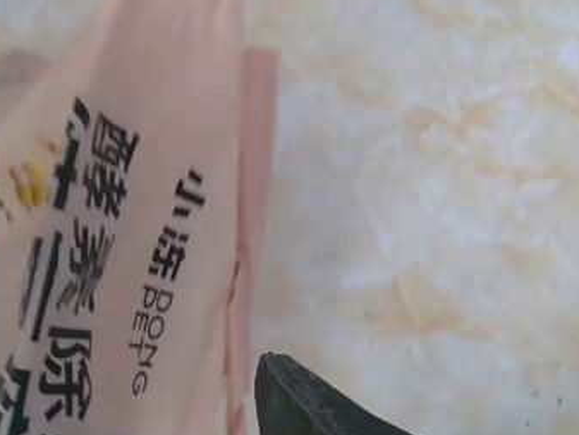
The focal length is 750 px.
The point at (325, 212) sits 14.3 inches from the camera.
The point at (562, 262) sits 15.3 inches from the camera.
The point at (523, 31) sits 15.5 inches from the camera.
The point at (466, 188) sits 15.0 inches from the camera.
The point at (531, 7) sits 15.6 inches from the camera.
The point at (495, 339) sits 14.8 inches from the camera.
